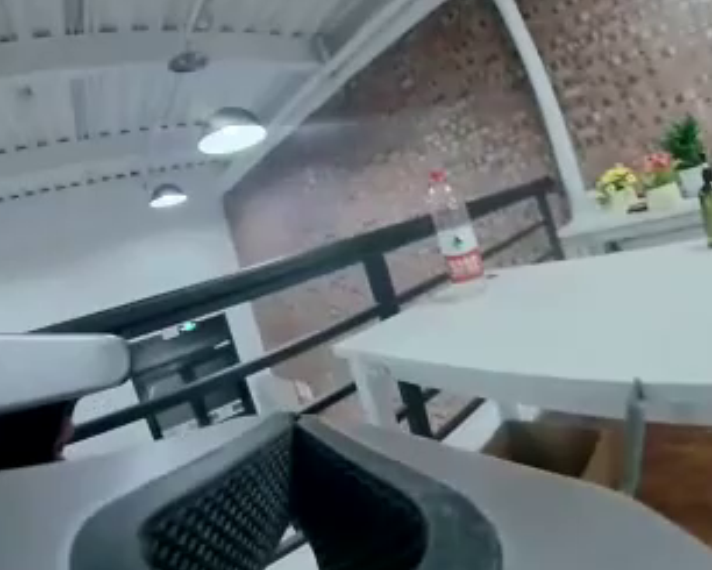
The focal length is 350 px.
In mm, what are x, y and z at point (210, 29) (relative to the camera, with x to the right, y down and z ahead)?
(-1247, -2302, 2482)

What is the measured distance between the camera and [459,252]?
34.15 inches

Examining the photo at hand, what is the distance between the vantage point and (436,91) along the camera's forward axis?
2745 mm

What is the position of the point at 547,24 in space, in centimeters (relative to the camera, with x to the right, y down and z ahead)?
(136.2, -169.2, 189.7)

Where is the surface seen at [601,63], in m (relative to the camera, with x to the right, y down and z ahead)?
(1.612, -1.332, 1.792)

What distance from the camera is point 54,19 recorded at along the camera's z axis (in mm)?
1529

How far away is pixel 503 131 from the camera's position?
248.0cm

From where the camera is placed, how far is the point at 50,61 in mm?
1684

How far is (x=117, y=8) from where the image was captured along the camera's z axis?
1763mm

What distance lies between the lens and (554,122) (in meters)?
2.049

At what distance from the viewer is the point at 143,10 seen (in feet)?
6.304

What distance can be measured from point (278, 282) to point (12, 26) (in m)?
2.859

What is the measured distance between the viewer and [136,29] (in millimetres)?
2067
